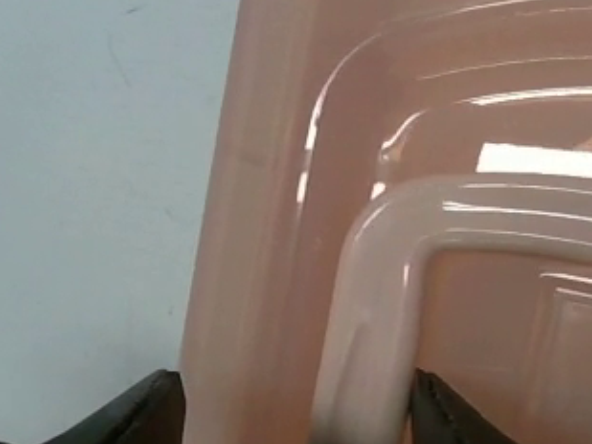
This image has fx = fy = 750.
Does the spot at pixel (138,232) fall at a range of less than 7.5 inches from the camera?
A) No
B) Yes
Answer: A)
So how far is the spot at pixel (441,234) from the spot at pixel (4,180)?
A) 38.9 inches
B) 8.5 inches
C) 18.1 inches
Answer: C)
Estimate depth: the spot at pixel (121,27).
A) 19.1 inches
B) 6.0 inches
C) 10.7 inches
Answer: A)
